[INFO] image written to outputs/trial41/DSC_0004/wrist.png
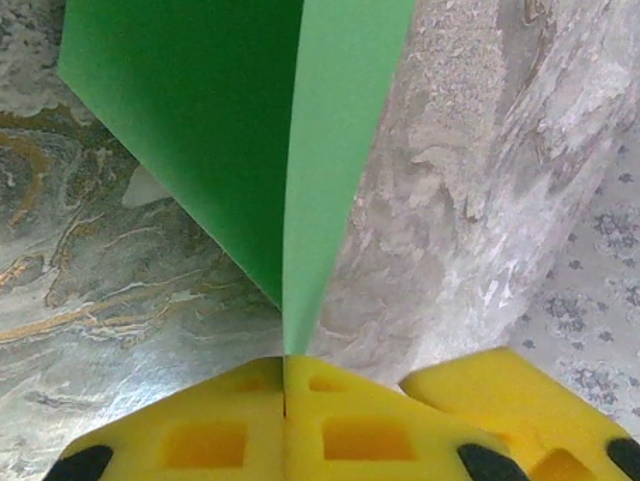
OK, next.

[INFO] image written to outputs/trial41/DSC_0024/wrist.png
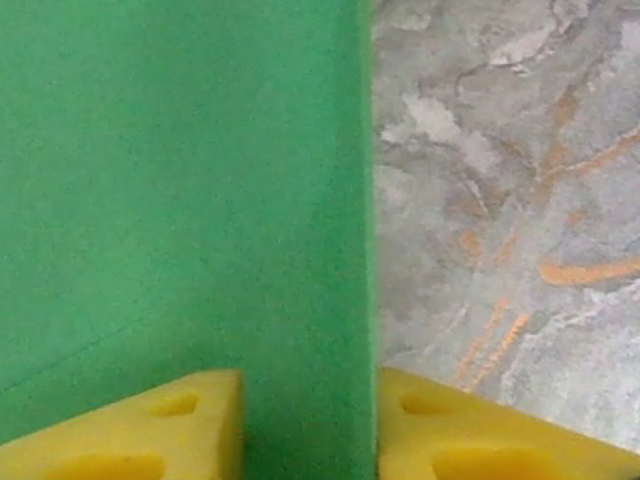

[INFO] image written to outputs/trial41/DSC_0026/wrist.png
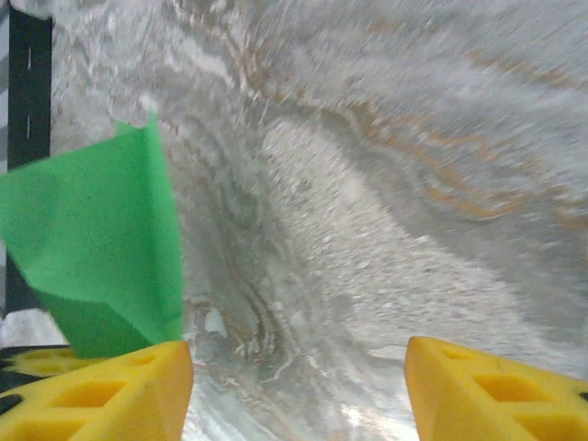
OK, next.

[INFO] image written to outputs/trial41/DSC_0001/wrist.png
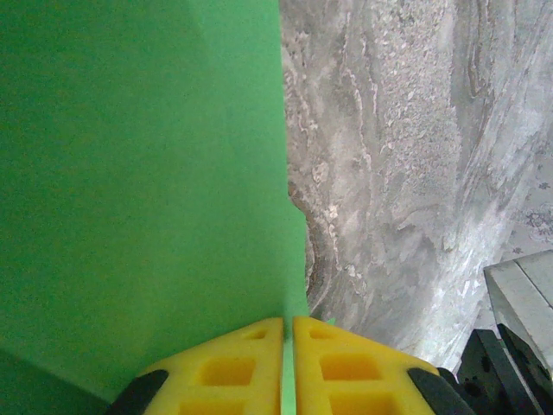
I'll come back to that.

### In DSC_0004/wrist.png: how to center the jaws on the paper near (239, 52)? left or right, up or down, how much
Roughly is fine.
1 cm to the left, 6 cm up

